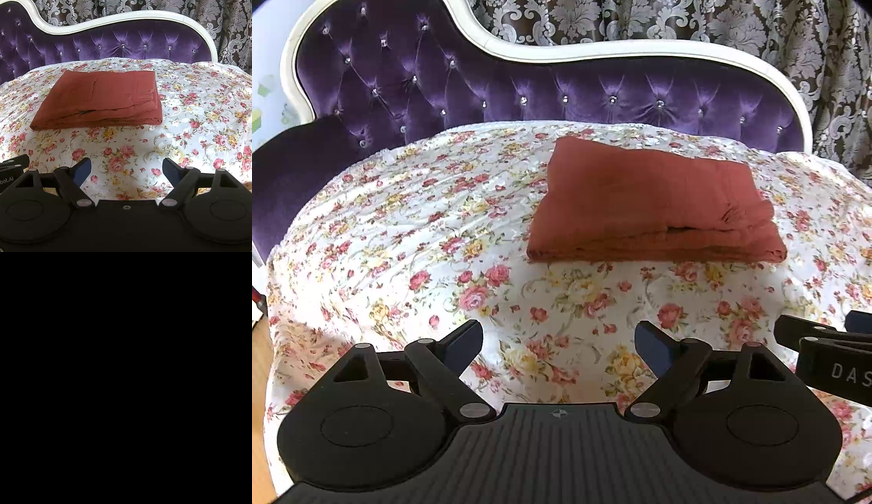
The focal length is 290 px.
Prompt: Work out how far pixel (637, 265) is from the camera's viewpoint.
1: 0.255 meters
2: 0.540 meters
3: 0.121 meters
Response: 1

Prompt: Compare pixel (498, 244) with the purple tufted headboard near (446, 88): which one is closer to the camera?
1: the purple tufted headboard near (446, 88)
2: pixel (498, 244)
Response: 2

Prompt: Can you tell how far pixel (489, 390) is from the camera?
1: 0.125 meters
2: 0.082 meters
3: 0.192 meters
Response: 3

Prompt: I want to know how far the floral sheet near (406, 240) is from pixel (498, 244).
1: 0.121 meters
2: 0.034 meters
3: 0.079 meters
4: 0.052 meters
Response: 1

